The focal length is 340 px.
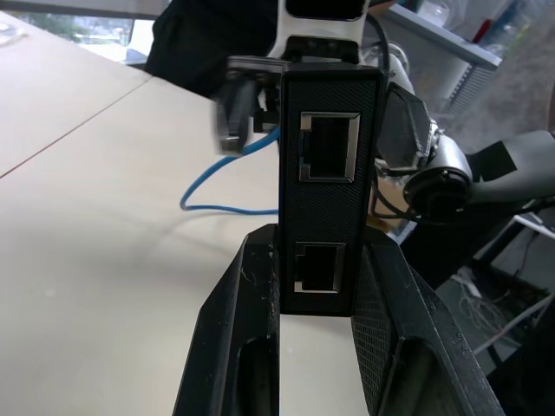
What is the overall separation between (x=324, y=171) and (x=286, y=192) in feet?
0.033

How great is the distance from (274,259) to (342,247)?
0.056 feet

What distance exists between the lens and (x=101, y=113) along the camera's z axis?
462 mm

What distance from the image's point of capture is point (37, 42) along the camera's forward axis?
1.867 feet

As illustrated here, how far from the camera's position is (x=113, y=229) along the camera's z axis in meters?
0.301

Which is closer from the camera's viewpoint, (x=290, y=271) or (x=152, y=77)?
(x=290, y=271)

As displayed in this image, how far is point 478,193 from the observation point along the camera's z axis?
0.337m

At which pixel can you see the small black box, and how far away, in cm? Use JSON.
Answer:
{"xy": [329, 173], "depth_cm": 7.8}

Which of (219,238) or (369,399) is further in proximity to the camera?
(219,238)

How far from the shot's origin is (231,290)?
68 millimetres

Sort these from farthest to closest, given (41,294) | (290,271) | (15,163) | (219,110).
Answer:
1. (15,163)
2. (41,294)
3. (219,110)
4. (290,271)

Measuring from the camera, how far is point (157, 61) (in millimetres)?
739

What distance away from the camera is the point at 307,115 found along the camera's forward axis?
7.5 cm

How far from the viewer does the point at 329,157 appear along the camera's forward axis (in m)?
0.077

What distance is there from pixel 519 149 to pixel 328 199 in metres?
0.341

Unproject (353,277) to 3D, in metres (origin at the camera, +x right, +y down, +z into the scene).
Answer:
(0.019, 0.017, 0.084)

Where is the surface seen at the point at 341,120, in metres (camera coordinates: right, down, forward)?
(0.014, -0.020, 0.075)
